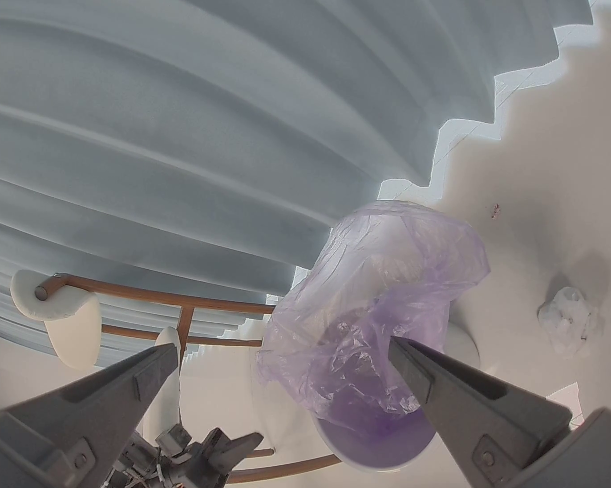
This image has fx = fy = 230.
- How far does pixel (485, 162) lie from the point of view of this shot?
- About 399 mm.
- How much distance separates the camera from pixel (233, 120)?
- About 358 mm.
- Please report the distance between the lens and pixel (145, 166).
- About 401 mm.
